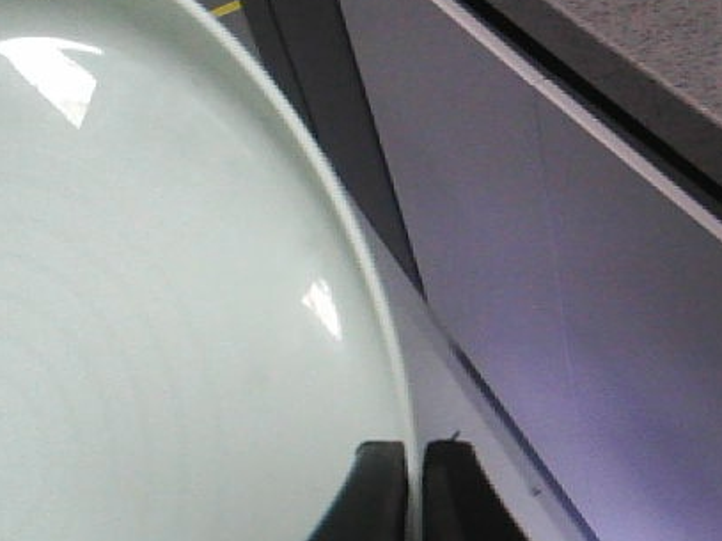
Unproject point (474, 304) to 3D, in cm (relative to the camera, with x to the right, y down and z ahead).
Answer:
(14.5, 4.3, 110.7)

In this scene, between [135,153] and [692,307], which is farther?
[692,307]

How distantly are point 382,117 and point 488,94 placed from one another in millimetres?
415

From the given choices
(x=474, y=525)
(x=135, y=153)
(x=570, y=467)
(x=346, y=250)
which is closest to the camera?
(x=474, y=525)

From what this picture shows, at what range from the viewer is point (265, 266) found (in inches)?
6.04

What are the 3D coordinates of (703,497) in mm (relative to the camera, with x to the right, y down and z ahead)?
(265, 176, 660)

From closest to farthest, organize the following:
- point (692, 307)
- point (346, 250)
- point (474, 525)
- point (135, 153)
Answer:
point (474, 525)
point (346, 250)
point (135, 153)
point (692, 307)

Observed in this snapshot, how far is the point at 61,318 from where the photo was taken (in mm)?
168

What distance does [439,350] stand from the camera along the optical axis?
58.78 inches

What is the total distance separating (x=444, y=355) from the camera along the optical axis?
1.480 metres

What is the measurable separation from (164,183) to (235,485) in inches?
2.25

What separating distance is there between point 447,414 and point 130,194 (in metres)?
1.254

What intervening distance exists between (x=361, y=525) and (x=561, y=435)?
934 mm

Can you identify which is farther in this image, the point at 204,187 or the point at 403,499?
the point at 204,187

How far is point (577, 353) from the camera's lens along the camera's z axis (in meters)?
0.790

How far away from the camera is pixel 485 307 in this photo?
41.58 inches

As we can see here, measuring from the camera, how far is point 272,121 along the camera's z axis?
0.147 m

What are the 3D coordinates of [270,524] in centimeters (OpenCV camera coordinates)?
(-1.5, 4.3, 14.9)

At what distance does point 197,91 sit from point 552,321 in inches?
27.32

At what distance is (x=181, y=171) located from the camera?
16.4 centimetres

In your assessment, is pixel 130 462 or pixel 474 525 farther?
pixel 130 462

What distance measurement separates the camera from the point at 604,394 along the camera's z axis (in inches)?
30.33

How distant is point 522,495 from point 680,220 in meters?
0.813
